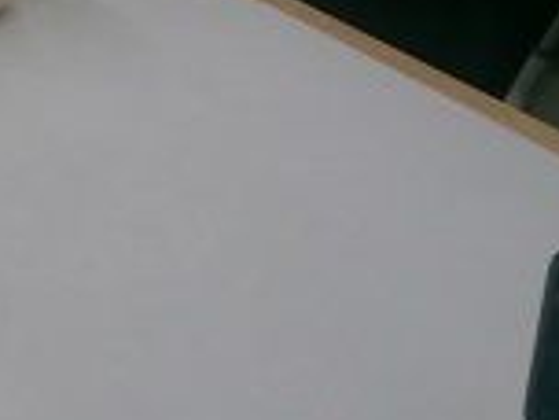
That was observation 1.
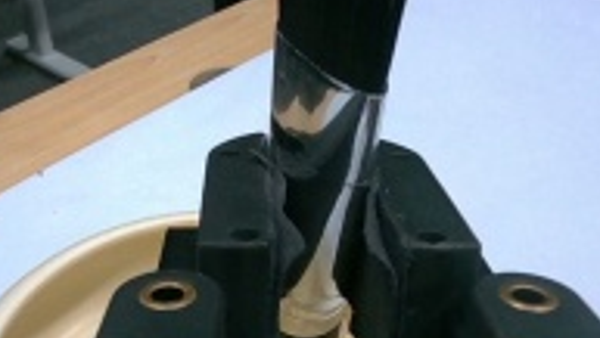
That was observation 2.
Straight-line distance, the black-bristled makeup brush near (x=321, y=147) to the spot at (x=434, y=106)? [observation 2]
0.308 meters.

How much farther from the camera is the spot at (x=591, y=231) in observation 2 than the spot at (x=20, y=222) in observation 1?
0.071 meters.

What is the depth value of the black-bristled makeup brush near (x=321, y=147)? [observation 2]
0.095 meters.

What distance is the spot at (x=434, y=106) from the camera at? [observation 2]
0.393 meters.

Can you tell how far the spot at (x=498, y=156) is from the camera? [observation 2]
0.354 meters.

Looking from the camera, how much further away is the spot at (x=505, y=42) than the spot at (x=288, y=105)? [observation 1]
1.324 meters.

